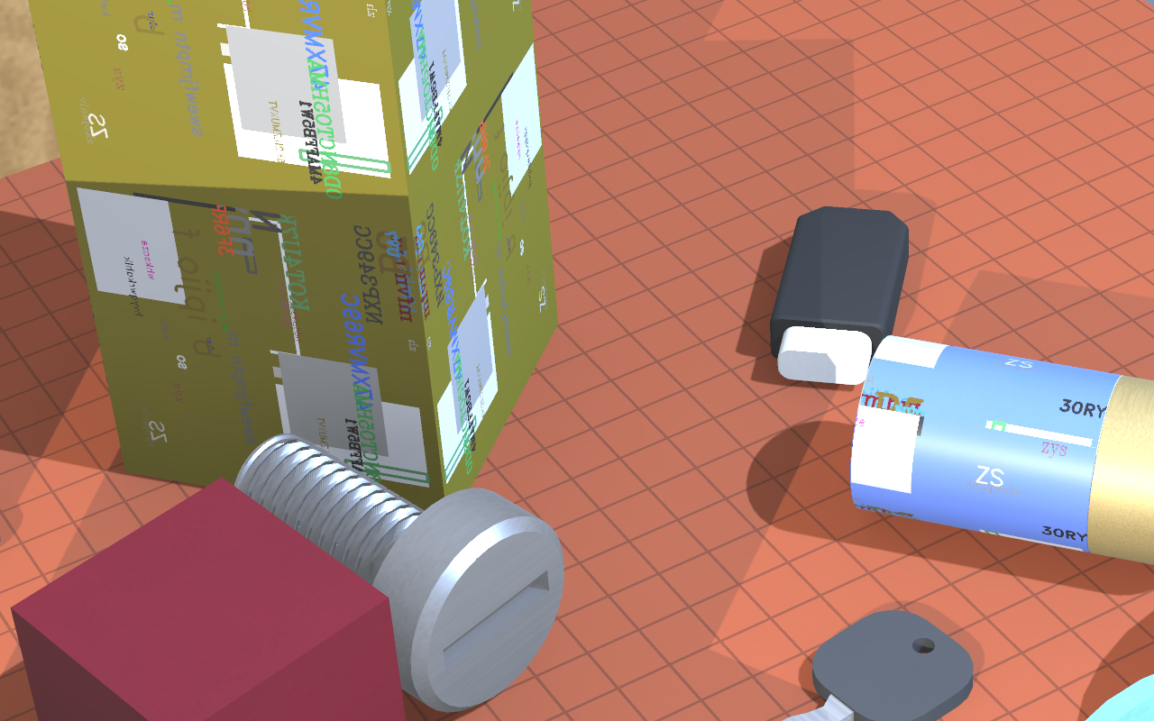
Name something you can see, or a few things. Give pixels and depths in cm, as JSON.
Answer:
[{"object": "bolt", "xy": [429, 566], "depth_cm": 51.4}]

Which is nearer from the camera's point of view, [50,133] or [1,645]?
[1,645]

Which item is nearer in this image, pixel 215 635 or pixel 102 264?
pixel 215 635

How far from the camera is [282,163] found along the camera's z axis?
52.9 cm

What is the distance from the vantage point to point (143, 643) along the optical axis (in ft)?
1.608

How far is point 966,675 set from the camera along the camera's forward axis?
1.739ft

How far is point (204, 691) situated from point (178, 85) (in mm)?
111

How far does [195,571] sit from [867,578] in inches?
5.07

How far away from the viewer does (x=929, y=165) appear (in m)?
0.657

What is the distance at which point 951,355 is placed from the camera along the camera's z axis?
55.4 cm

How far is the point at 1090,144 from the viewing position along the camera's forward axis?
659mm

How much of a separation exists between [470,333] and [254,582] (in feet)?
0.282

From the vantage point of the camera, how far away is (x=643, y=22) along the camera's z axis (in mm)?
709

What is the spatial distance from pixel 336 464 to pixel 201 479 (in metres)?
0.047

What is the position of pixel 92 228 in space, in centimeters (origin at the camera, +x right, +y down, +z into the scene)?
(-8.9, -2.4, 55.3)

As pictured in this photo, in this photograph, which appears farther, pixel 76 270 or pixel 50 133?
pixel 50 133

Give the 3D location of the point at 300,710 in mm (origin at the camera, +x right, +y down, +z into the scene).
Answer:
(-45, 57, 492)

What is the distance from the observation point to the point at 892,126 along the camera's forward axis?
0.669m
